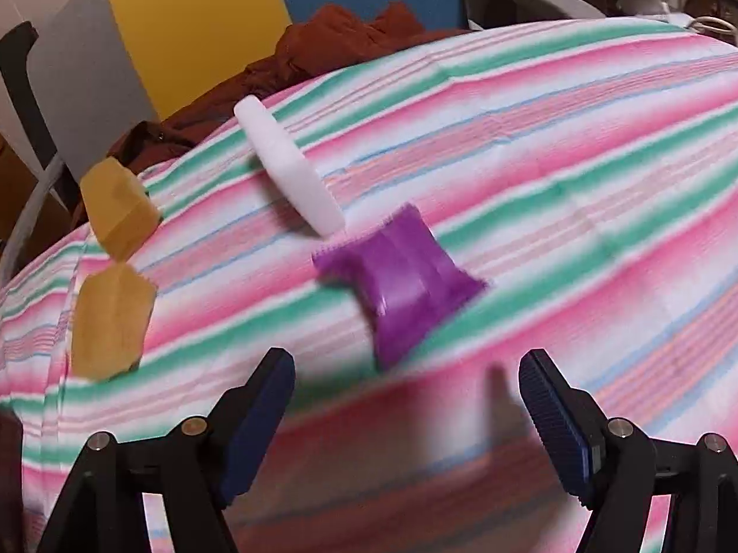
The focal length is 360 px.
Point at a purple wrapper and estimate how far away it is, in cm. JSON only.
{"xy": [408, 285], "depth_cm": 14.0}
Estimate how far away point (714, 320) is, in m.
0.123
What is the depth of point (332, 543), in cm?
10.7
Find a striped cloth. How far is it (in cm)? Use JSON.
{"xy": [643, 226], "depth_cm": 16.0}
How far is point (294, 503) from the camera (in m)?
0.119
